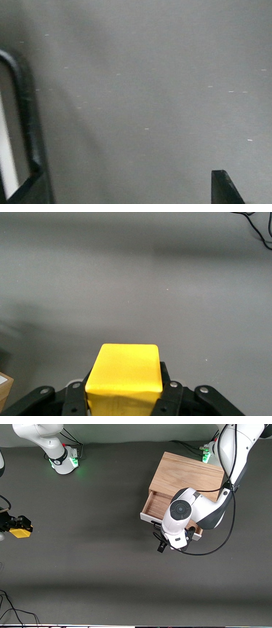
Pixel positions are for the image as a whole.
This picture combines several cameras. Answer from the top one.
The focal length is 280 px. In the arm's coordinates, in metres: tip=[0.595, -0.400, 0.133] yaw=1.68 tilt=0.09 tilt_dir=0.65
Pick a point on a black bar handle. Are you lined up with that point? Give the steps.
Black bar handle: pixel (22, 87)
Spot straight below the gripper: (132, 119)
Gap right in the picture ≈ -0.052 m
Gap up in the picture ≈ 0.064 m
Picture right, in the arm's axes = (cos(yaw), sin(yaw)) = (cos(1.68), sin(1.68)) = (-0.109, 0.994)
Picture up, in the arm's axes = (-sin(yaw), cos(yaw)) = (-0.994, -0.109)
Move = gap right × picture right + gap up × picture up = -0.052 × (-0.109, 0.994) + 0.064 × (-0.994, -0.109) = (-0.058, -0.059) m
Target = tip + move = (0.595, -0.400) + (-0.058, -0.059) = (0.537, -0.459) m
Distance to move = √((-0.058)² + (-0.059)²) = 0.083 m
Lined up (within 0.02 m)? 0.083 ≥ 0.02, so no
